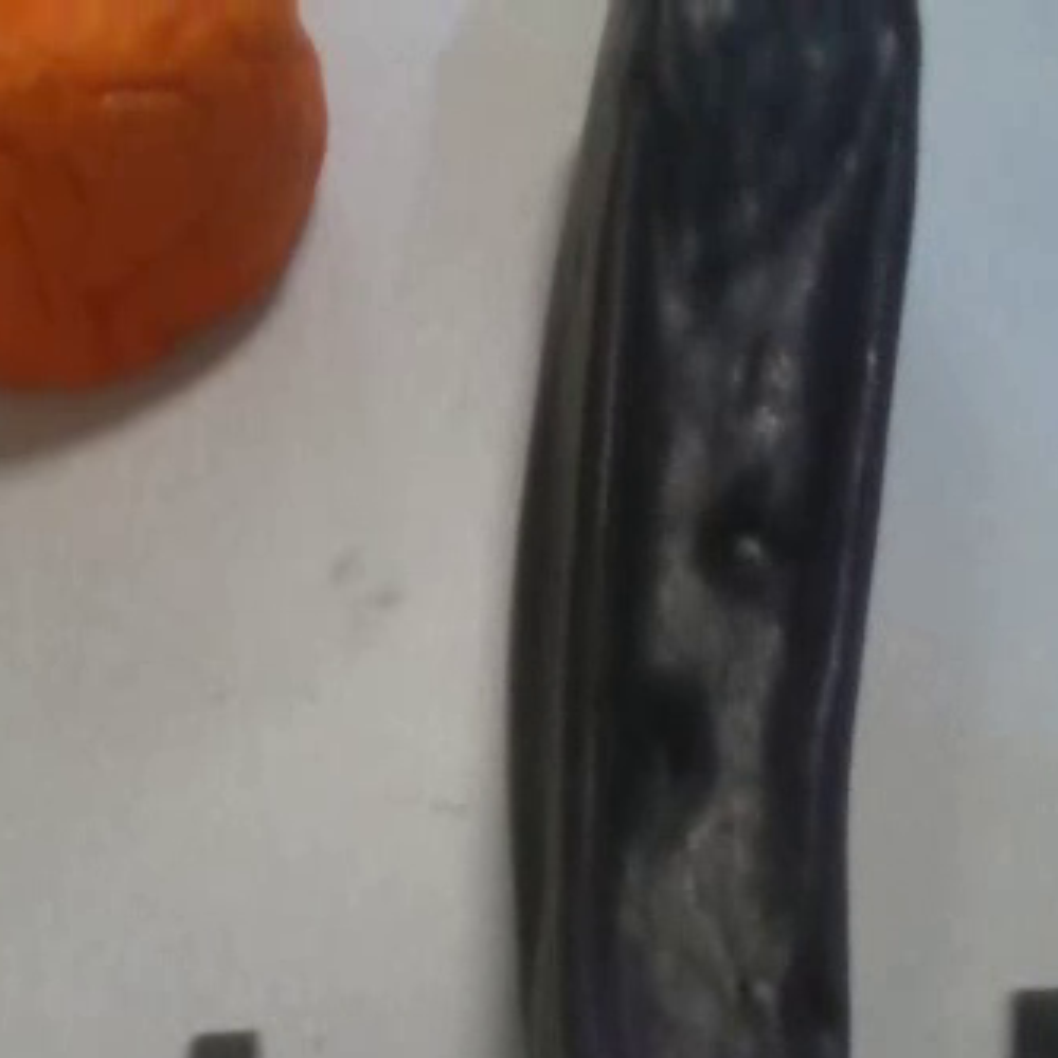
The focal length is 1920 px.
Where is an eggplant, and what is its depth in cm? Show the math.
Location: (706, 700)
Edges: (512, 679), (852, 700)
Span in pixels = sqrt((852 - 512)^2 + (700 - 679)^2) = 341 px
True span: about 3.8 cm
Distance from the camera = focal length * true span / span in pixels = 1920 * 3.8 / 341 = 21.4 cm
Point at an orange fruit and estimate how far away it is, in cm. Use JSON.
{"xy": [49, 160], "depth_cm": 20.6}
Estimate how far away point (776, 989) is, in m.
0.187
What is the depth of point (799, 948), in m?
0.189
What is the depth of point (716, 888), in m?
0.190
